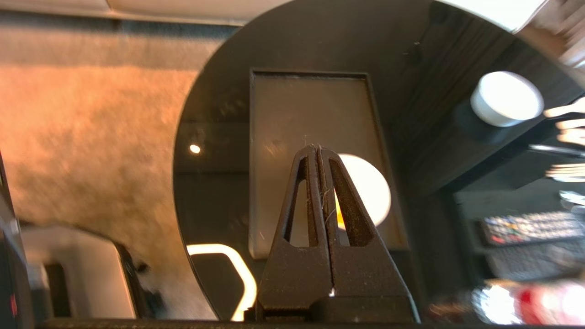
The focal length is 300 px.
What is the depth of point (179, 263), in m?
0.877
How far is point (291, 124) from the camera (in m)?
0.548
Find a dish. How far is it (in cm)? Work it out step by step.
Position in the image: (370, 191)
Endpoints: (356, 156), (386, 216)
Span in the image = sqrt((386 - 356)^2 + (216 - 156)^2) = 67 px
Actual span: about 10.3 cm
Distance from the camera = focal length * actual span / span in the image = 300 * 10.3 / 67 = 46.1 cm
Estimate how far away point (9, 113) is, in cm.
103.7
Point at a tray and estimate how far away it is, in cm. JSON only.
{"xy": [292, 118], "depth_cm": 55.4}
